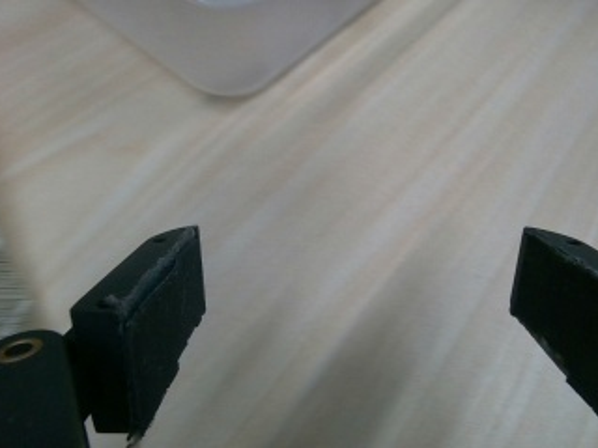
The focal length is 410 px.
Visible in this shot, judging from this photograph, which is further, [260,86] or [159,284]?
[260,86]

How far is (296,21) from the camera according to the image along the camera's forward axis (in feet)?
0.633

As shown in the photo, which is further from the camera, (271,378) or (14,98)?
(14,98)

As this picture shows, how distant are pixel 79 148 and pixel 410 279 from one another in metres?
0.133

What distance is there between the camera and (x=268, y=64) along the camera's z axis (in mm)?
180

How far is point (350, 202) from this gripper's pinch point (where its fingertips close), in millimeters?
44

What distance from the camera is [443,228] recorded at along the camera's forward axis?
0.494ft

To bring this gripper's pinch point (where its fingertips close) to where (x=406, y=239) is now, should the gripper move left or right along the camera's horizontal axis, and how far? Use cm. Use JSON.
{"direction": "right", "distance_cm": 2.3}

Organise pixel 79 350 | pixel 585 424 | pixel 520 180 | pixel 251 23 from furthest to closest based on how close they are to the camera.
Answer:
pixel 251 23 > pixel 520 180 > pixel 585 424 > pixel 79 350

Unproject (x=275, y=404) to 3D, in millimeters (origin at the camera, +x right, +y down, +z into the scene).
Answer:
(-7, 55, 123)

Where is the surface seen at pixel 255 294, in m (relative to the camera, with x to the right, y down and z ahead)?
(-0.015, 0.024, 0.137)

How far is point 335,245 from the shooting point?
5.75 inches

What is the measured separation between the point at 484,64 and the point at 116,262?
0.599ft

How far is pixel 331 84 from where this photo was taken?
179 mm

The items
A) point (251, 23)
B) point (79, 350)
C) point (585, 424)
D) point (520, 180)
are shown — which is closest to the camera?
point (79, 350)

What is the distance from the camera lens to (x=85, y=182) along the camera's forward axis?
153 mm

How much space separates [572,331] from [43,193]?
166 mm

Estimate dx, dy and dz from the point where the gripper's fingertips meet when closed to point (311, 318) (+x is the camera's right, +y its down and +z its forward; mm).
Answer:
(-12, 24, 22)

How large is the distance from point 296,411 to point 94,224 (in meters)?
0.093

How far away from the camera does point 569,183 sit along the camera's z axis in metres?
0.161

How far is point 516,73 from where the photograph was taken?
0.188 metres

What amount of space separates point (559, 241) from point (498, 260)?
66 mm

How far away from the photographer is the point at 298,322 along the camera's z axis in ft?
0.439

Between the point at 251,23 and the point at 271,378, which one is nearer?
the point at 271,378

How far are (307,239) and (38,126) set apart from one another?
0.375 feet

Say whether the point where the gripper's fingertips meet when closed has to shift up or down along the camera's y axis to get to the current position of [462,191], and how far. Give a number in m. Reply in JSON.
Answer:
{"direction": "up", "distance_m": 0.021}

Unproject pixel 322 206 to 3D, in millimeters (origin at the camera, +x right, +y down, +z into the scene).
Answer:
(9, -7, 153)
